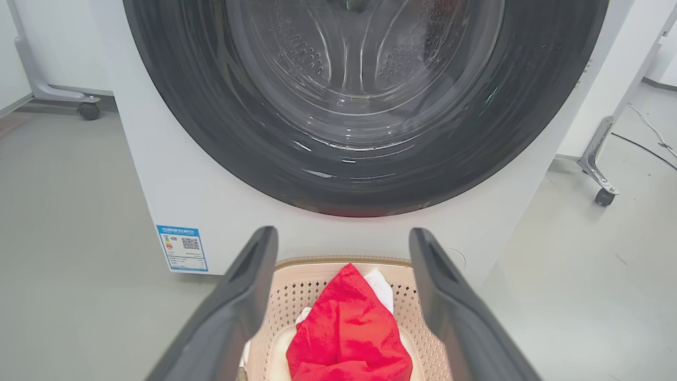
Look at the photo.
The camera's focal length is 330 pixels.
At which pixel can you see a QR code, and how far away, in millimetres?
[189, 243], 521 millimetres
